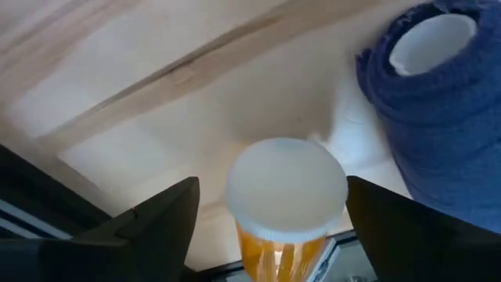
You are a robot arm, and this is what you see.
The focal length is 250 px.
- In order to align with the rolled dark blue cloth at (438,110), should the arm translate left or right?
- right
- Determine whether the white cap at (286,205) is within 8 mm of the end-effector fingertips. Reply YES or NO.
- NO
